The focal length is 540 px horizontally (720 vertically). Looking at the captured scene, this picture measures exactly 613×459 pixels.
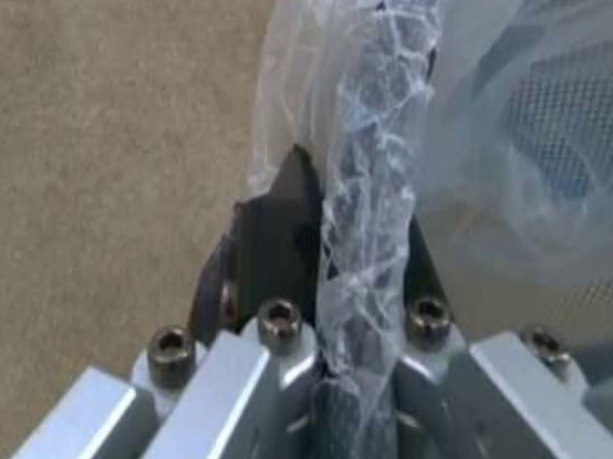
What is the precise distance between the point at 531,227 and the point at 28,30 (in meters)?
0.434

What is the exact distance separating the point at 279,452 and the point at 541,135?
0.558ft

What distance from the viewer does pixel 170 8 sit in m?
0.535

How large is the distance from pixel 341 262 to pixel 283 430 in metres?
0.025

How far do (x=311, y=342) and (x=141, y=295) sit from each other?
37.1cm

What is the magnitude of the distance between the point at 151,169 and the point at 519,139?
13.34 inches

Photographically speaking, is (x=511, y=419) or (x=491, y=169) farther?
(x=491, y=169)

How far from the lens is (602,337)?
0.767ft

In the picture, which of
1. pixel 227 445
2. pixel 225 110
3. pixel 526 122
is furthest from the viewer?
pixel 225 110

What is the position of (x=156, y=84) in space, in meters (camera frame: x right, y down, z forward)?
(-0.142, -0.104, 0.504)

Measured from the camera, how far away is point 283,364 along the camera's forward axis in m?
0.097

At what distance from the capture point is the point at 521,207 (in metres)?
0.238

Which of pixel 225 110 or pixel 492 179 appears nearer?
pixel 492 179

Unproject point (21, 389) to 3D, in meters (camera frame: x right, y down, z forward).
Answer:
(-0.208, 0.088, 0.386)

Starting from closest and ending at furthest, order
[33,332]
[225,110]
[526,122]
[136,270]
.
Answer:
[526,122] < [33,332] < [136,270] < [225,110]

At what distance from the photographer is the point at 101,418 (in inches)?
3.08

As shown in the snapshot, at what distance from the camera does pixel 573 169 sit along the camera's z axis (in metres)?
0.225

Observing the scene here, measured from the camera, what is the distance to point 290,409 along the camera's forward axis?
97 millimetres

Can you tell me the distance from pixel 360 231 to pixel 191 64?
458 millimetres

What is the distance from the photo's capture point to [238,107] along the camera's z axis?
0.536 metres

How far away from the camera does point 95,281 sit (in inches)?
16.94

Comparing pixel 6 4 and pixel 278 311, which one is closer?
pixel 278 311

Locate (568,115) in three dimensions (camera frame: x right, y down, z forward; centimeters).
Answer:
(10.2, -3.4, 21.5)
